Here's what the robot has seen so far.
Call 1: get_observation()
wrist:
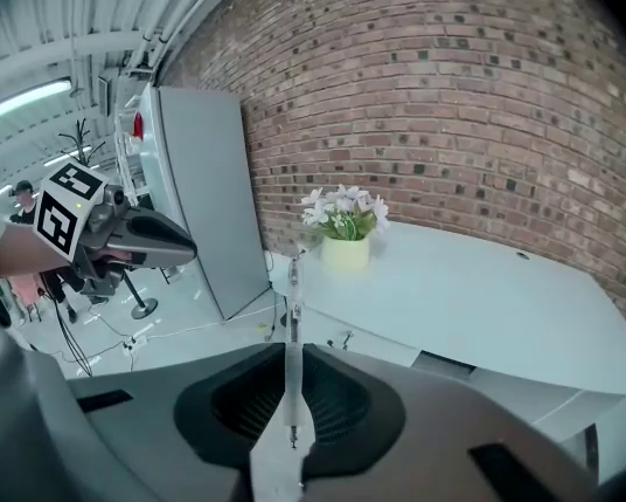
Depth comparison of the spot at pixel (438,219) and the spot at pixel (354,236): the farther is the spot at pixel (438,219).
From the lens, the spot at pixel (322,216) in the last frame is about 39.5 cm away.
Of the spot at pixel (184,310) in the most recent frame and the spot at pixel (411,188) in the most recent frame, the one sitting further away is the spot at pixel (184,310) in the most recent frame.
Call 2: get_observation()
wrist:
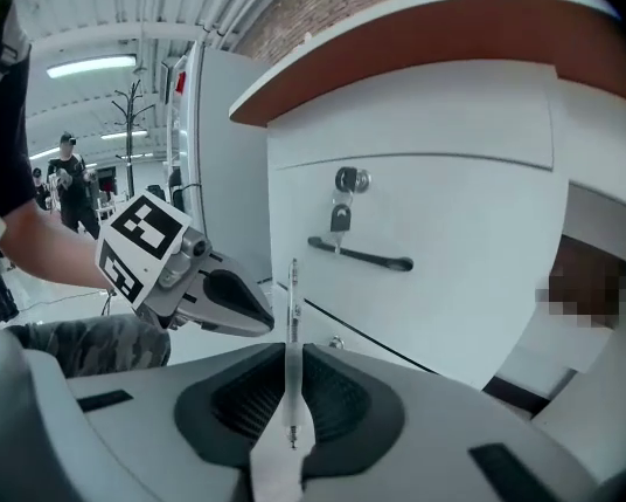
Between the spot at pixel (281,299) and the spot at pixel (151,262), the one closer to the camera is the spot at pixel (151,262).
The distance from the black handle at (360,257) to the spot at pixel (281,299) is 19.5 cm.
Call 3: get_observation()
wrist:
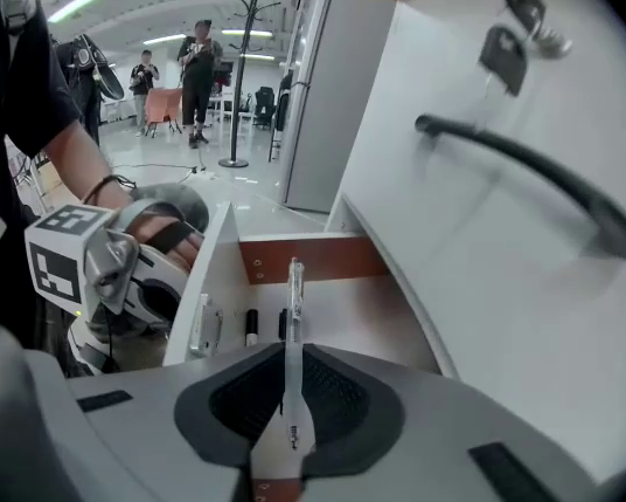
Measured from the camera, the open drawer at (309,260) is 25.1 cm away.
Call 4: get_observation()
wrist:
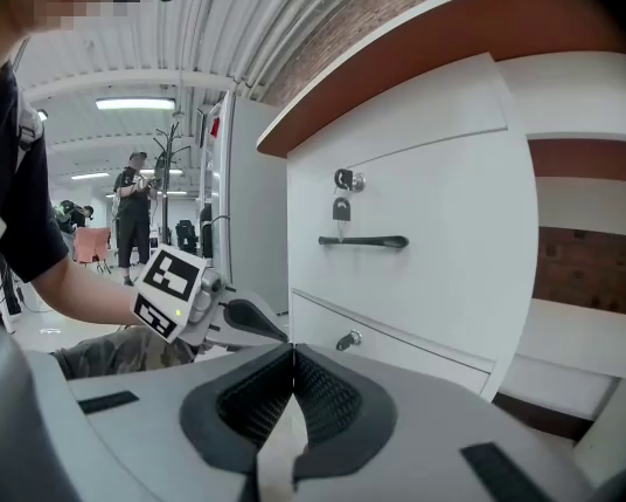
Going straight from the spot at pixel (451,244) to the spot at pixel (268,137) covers 28.6 cm.
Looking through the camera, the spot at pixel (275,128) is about 23.2 cm away.
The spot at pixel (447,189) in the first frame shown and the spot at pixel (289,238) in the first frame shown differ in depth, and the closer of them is the spot at pixel (447,189) in the first frame shown.
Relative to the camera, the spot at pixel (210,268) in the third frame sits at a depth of 11.4 cm.
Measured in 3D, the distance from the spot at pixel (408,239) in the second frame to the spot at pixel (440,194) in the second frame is 4.3 cm.
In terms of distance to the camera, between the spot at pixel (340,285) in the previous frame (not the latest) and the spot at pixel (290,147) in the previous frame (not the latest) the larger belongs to the spot at pixel (290,147) in the previous frame (not the latest).
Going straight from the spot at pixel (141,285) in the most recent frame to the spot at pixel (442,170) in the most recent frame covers 29.0 cm.
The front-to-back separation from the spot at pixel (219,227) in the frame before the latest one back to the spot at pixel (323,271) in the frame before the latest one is 12.5 cm.
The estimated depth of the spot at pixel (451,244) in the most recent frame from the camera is 12.6 cm.
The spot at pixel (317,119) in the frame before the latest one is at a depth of 78.4 cm.
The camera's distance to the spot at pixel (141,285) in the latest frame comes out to 12.3 cm.
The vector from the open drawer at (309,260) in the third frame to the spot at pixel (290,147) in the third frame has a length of 83.3 cm.
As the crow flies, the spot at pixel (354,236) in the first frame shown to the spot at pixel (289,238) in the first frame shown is 87.7 cm.
